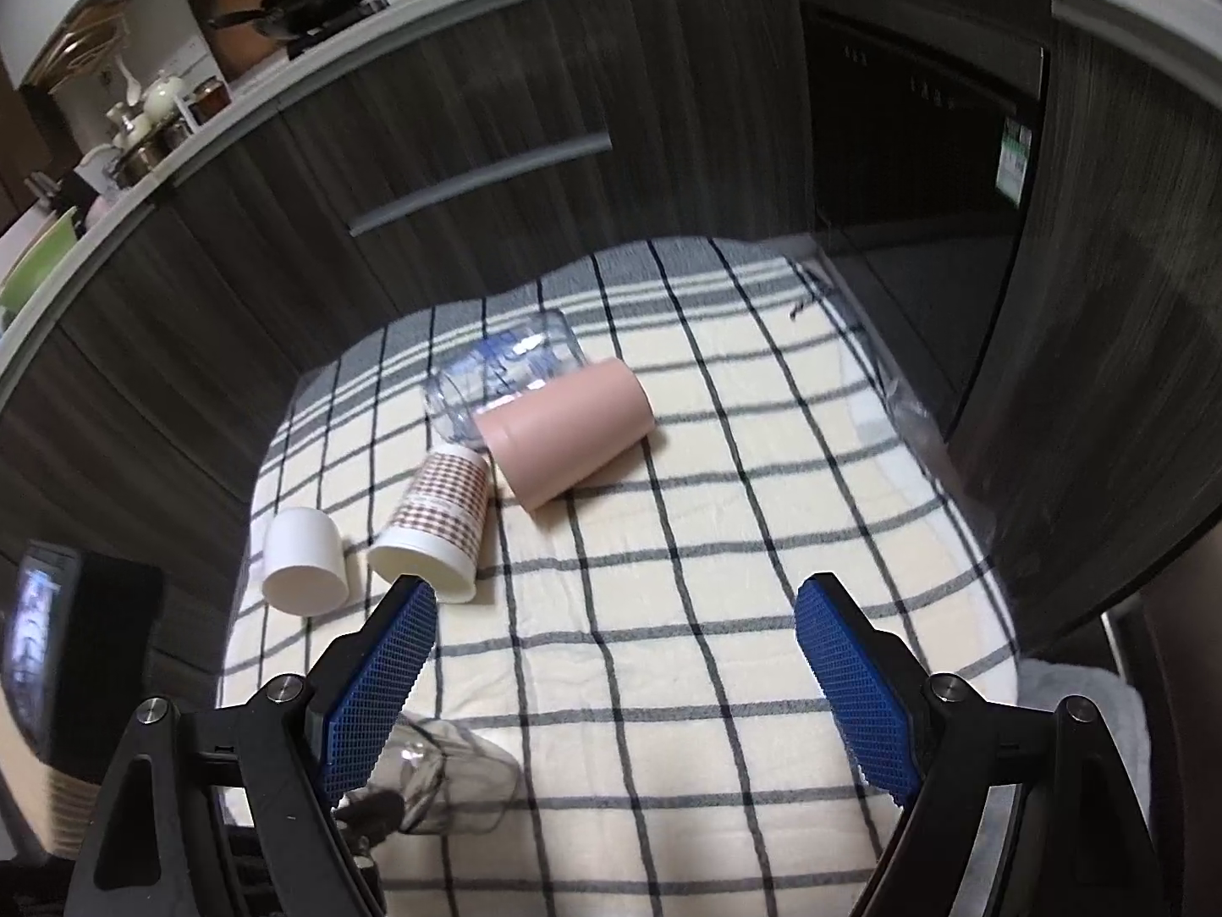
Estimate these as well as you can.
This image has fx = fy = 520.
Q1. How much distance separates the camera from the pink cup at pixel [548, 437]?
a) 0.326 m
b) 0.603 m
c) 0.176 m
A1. a

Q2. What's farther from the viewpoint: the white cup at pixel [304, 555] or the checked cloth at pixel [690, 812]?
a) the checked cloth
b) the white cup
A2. b

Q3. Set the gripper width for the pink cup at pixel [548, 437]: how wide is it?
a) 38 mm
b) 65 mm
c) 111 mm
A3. b

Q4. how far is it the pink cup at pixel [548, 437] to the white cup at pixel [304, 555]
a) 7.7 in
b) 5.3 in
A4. a

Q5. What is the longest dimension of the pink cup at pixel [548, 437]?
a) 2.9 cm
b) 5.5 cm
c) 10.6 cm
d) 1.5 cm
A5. c

